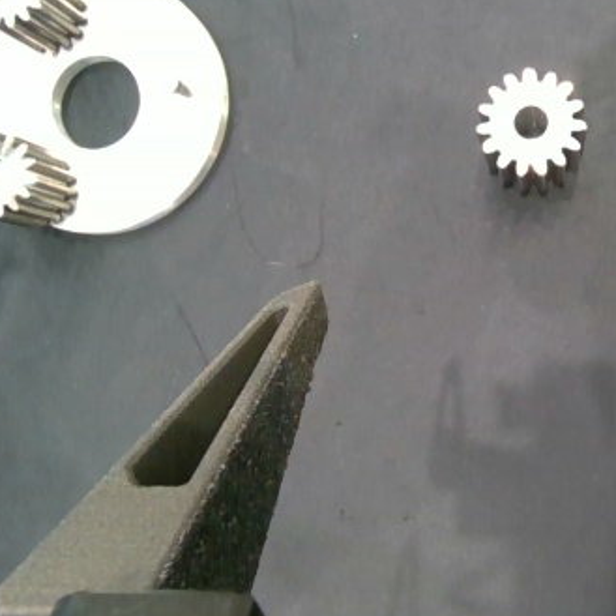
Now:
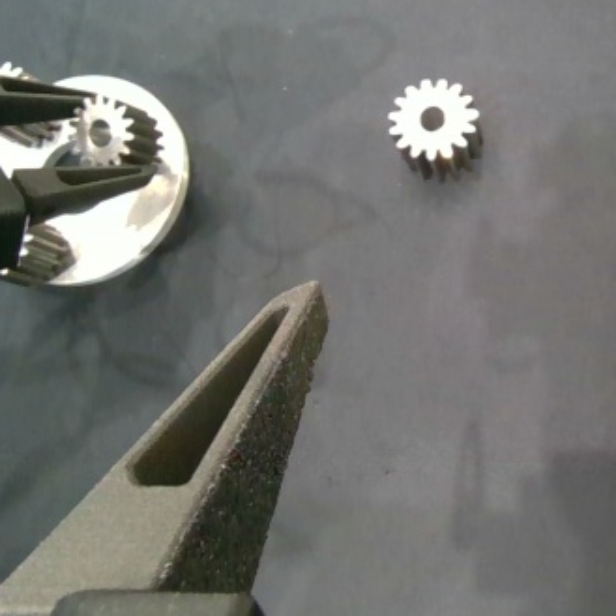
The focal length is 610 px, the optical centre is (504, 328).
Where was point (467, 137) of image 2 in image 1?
[567, 154]
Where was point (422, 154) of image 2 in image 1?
[510, 165]
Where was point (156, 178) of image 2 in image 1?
[190, 119]
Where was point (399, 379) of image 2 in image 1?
[437, 417]
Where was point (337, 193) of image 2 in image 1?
[399, 182]
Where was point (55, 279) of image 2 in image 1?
[60, 224]
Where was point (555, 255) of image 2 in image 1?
out of view
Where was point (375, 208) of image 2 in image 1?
[440, 209]
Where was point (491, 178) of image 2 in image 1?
[584, 201]
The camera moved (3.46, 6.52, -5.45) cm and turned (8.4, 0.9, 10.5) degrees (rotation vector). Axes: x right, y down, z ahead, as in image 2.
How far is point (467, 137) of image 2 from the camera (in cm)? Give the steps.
In image 1: (567, 154)
Lens distortion: small
With the camera's turn undone = (567, 154) rotated by (-8.4, -0.9, -10.5) degrees = (532, 240)
Parallax in y = 240 - 137 = 103 px
Pixels from centre = 240 - 328 = -88 px
Depth = (focal length · move down - pixels from centre · move ahead) / parallax = (610 · 6.52 - (-88) · (-5.45)) / 103 = (3977.2 - 479.6) / 103 = 3497.6 / 103 = 34.0 cm
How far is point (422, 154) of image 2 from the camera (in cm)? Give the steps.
In image 1: (510, 165)
Lens distortion: small
With the camera's turn undone = (510, 165) rotated by (-8.4, -0.9, -10.5) degrees = (479, 260)
Parallax in y = 260 - 154 = 106 px
Pixels from centre = 260 - 328 = -68 px
Depth = (focal length · move down - pixels from centre · move ahead) / parallax = (610 · 6.52 - (-68) · (-5.45)) / 106 = (3977.2 - 370.6) / 106 = 3606.6 / 106 = 34.0 cm
